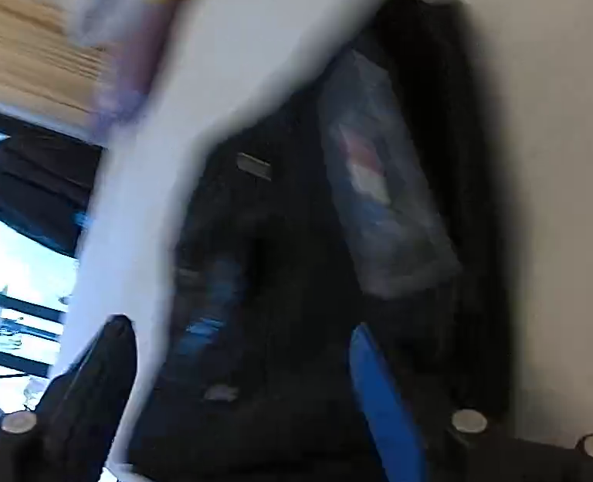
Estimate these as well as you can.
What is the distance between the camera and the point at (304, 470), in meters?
The camera is 0.16 meters from the point at (304, 470).
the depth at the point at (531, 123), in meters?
Estimated at 0.14 meters.
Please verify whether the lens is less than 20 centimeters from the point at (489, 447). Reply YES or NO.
YES
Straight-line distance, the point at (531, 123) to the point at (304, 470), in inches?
Roughly 6 inches.
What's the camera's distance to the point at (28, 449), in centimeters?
Depth: 6 centimeters.
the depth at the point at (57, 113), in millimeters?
Maybe 2122 millimeters.
